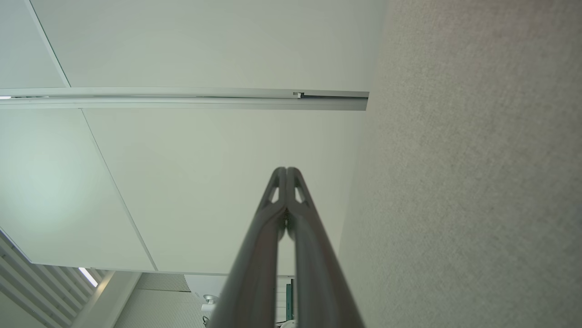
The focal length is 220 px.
Tell me the distance between the surface at 146,199 and the surface at 512,274.
Answer:
1166 millimetres.
What's the camera's distance to the surface at 512,274?
Answer:
136 millimetres.
does the camera sit more than 400 millimetres from the surface at 351,254
(yes/no)
Answer:
Yes.
depth from camera for the surface at 490,299
Answer:
151 millimetres.
Which is closest to the camera between the surface at 203,207 and the surface at 437,239?
Answer:
The surface at 437,239.
How far does the camera sit from the surface at 146,199?
Answer:
989 millimetres.
